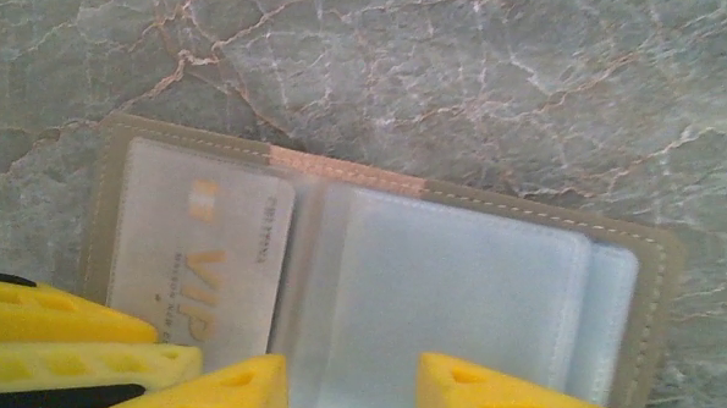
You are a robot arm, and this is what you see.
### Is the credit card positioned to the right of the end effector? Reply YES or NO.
NO

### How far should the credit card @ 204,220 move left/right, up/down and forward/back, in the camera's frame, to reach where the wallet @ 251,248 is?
0.6 inches to the right, 0.3 inches down, 0.2 inches back

